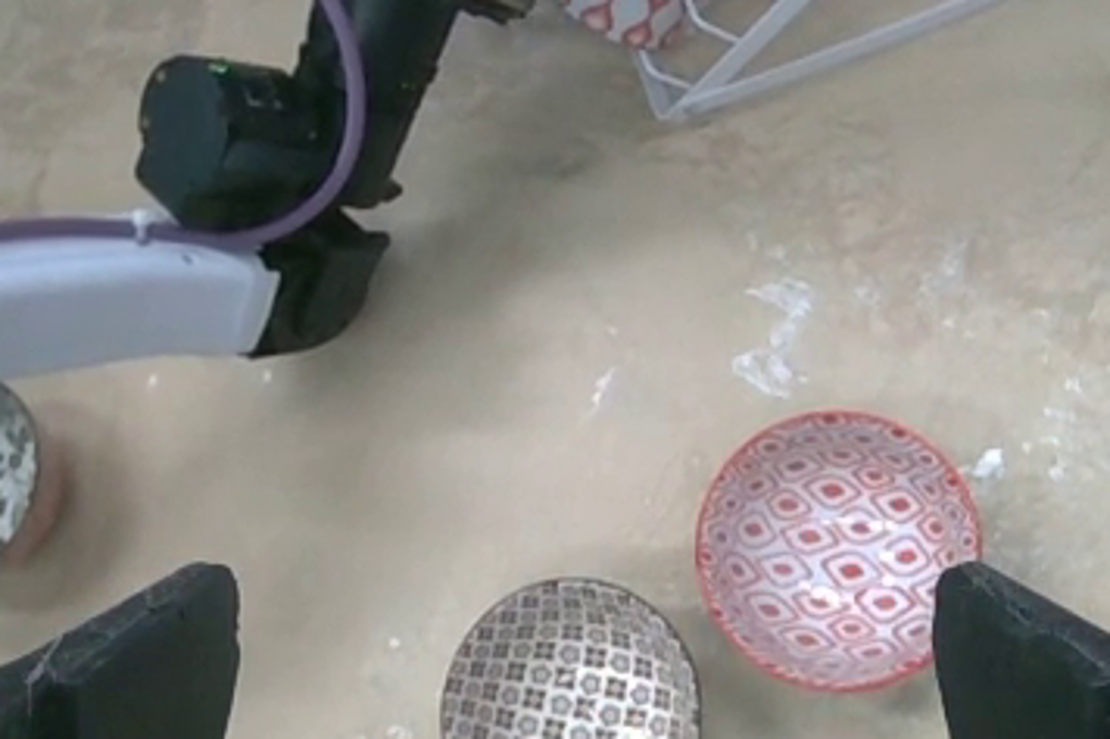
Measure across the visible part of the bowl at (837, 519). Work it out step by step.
True size ≈ 11.5 cm
Opposite edges: (776, 674), (888, 423)
Size in the image = √((888 − 776)² + (674 − 423)²) = 275 px
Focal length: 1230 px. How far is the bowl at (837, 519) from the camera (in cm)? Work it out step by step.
Distance from the camera = focal length × true size / size in the image = 1230 × 11.5 / 275 = 51.4 cm
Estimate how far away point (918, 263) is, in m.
0.586
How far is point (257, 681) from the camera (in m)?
0.622
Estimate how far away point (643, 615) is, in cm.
52.4
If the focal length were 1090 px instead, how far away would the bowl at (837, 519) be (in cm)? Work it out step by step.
Distance from the camera = focal length × true size / size in the image = 1090 × 11.5 / 275 = 45.6 cm
